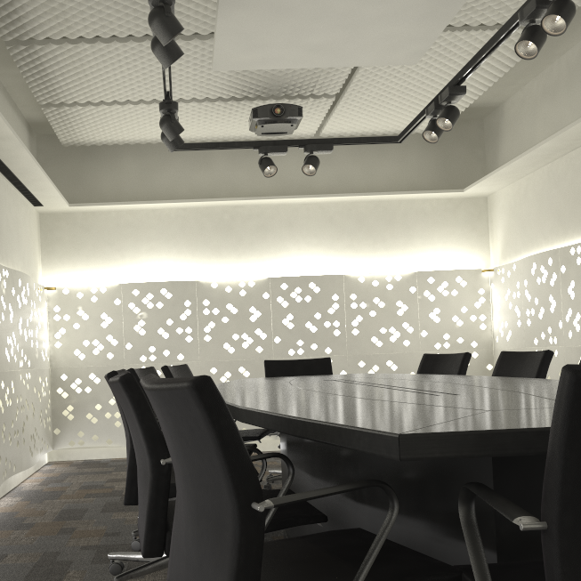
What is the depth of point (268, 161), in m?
4.787
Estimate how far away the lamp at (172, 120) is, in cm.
397.1
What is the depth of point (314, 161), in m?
4.809
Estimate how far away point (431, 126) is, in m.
4.125
